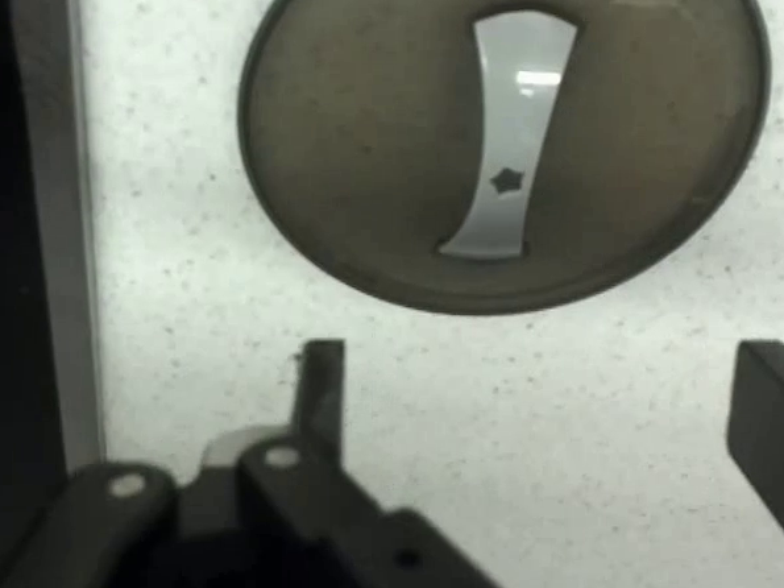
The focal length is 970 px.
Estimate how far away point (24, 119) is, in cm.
20.2
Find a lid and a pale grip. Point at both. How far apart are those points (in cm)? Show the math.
Lid: pixel (378, 131), depth ≈ 20.0 cm
Pale grip: pixel (518, 99), depth ≈ 18.8 cm
Offset in the image plane ≈ 2.7 cm
Depth offset = 20.0 − 18.8 = 1.2 cm
Straight-line distance = √(offset in the image plane² + depth offset²) = √(2.7² + 1.2²) = 3.0 cm
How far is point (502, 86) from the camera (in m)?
0.186
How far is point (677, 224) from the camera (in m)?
0.215
